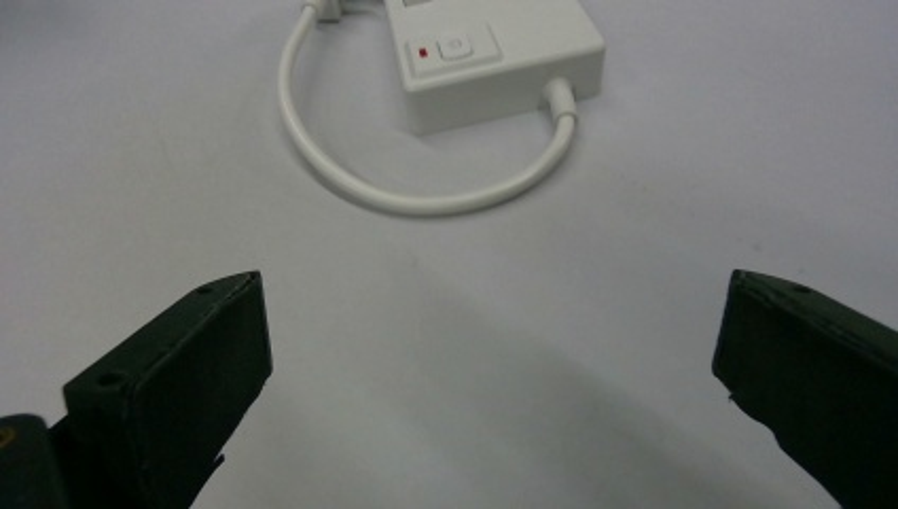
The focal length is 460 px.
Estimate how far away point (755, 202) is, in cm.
16.8
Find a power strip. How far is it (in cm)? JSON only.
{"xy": [483, 49], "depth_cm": 19.1}
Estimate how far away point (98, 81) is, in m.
0.265
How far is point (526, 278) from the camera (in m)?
0.161
